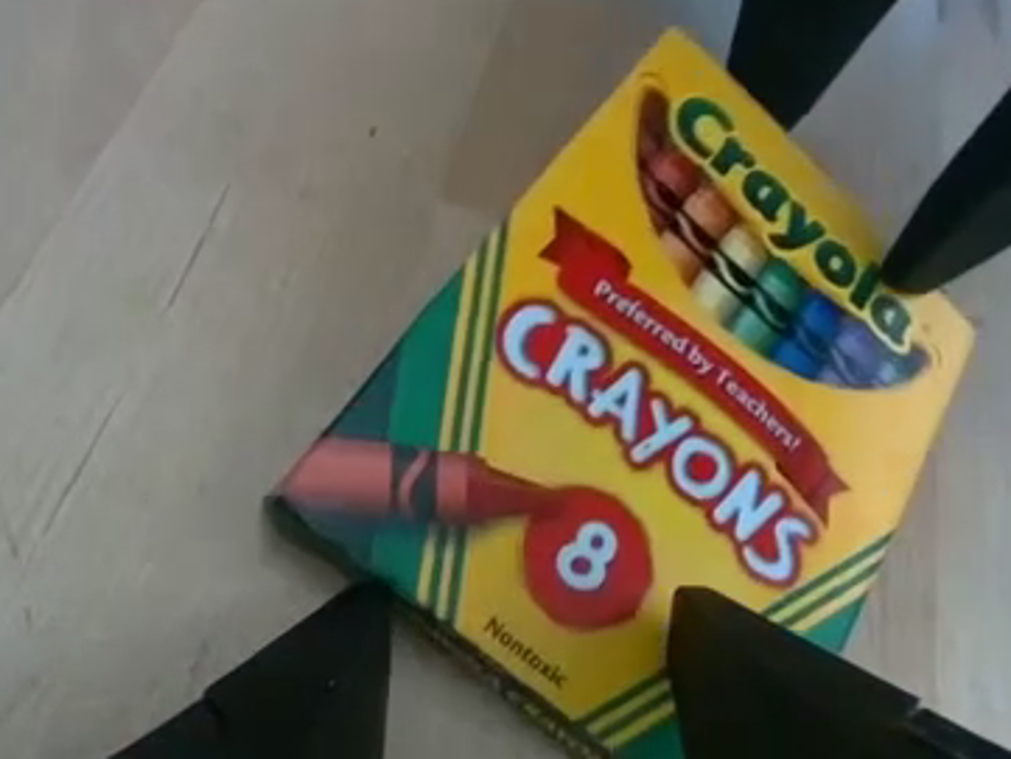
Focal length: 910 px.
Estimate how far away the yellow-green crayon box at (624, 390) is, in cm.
12.1
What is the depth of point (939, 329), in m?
0.139
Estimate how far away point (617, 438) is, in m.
0.113
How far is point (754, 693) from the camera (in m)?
0.082
